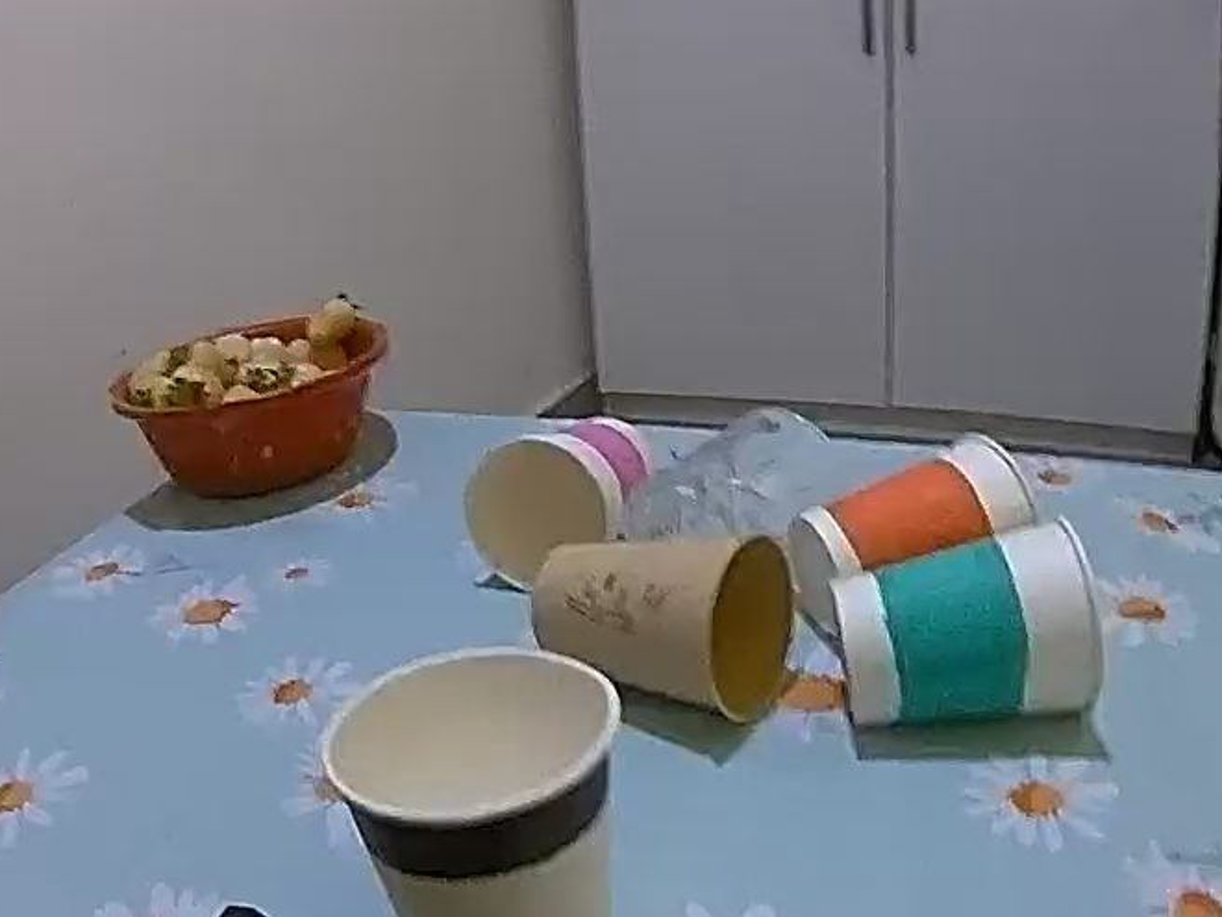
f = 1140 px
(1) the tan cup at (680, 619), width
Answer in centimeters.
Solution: Roughly 5.8 centimeters.
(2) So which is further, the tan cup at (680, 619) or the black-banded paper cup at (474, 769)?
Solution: The tan cup, I'd say.
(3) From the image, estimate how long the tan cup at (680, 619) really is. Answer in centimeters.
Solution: That's around 10.0 centimeters.
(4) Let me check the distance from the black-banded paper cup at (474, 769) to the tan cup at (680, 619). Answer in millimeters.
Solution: About 129 millimeters apart.
